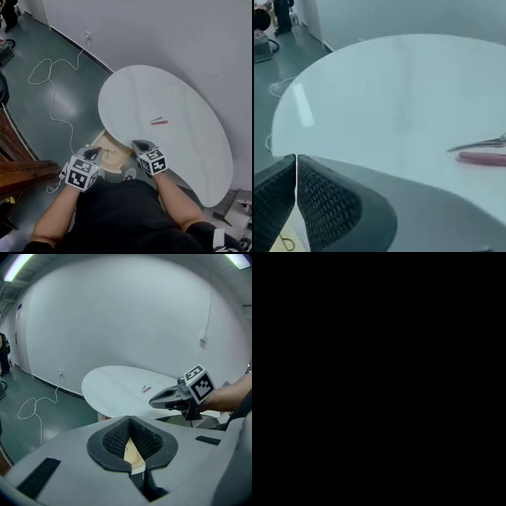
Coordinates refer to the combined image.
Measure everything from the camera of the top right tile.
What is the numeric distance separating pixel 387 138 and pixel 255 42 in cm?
244.4

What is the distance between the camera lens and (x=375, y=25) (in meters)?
1.028

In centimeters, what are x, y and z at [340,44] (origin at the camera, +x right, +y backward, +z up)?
(-36.8, -167.4, 85.1)

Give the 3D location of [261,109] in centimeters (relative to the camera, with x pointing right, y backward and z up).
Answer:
(-102.2, -127.6, 9.7)

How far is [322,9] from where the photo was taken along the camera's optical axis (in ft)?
5.611

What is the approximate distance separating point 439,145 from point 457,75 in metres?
0.173

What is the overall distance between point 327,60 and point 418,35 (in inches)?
11.00

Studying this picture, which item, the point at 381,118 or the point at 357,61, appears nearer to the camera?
the point at 381,118

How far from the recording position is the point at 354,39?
1.363 m

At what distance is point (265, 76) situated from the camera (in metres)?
1.637

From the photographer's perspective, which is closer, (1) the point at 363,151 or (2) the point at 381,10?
(1) the point at 363,151

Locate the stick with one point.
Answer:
(495, 160)

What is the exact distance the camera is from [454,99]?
0.959ft

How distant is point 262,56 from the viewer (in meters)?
1.878

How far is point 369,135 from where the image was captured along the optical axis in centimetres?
23.5

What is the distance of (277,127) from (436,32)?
28.35 inches

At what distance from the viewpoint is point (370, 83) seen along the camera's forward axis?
31.5 cm

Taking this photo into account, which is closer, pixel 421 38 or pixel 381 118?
pixel 381 118
